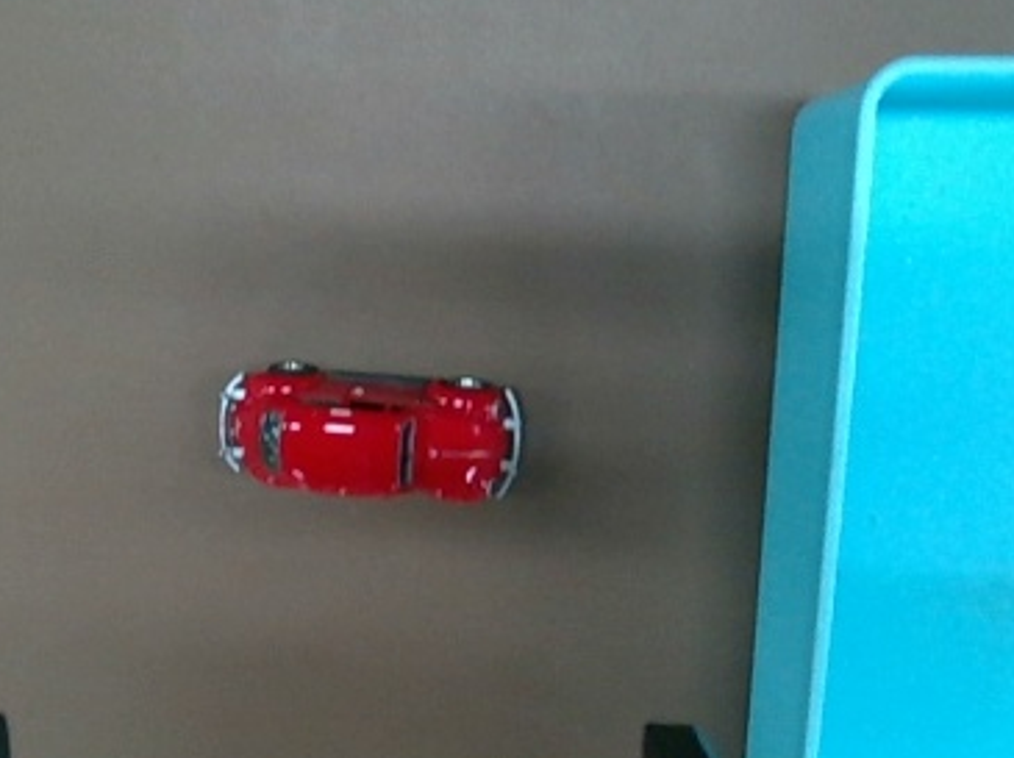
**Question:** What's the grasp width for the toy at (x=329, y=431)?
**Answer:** 0.047 metres.

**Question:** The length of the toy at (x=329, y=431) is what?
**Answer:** 0.116 metres.

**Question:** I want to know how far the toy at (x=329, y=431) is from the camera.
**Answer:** 0.394 metres.

